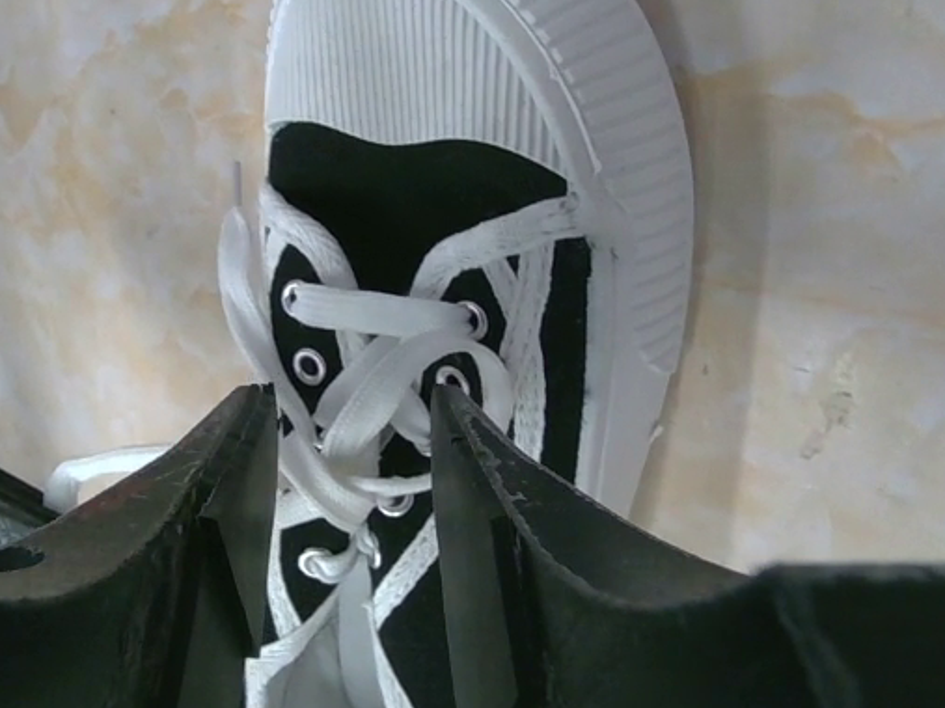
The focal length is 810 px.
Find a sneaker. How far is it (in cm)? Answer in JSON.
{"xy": [465, 259], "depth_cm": 15.8}
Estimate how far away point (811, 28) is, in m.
0.146
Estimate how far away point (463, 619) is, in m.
0.103
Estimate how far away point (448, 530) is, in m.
0.119
